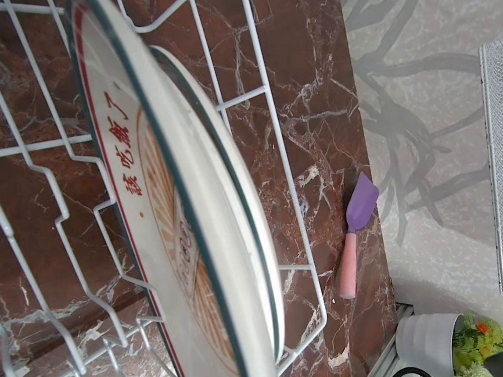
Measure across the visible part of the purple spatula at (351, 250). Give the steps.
Real size ≈ 20.0 cm
Opposite edges: (341, 296), (368, 178)
Apparent size = sqrt((368 - 341)^2 + (296 - 178)^2) = 121 px
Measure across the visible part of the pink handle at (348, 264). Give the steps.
Real size ≈ 10.3 cm
Opposite edges: (347, 298), (349, 233)
Apparent size = sqrt((349 - 347)^2 + (298 - 233)^2) = 65 px
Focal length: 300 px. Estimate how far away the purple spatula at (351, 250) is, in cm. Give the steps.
Distance = focal length * real size / apparent size = 300 * 20.0 / 121 = 49.6 cm
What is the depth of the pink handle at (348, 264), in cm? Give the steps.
Distance = focal length * real size / apparent size = 300 * 10.3 / 65 = 47.5 cm
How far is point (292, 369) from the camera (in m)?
0.414
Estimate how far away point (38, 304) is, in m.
0.219
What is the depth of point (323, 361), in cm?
46.6
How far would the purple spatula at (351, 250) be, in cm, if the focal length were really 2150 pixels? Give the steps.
Distance = focal length * real size / apparent size = 2150 * 20.0 / 121 = 355.4 cm
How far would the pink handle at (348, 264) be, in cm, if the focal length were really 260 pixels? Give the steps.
Distance = focal length * real size / apparent size = 260 * 10.3 / 65 = 41.2 cm
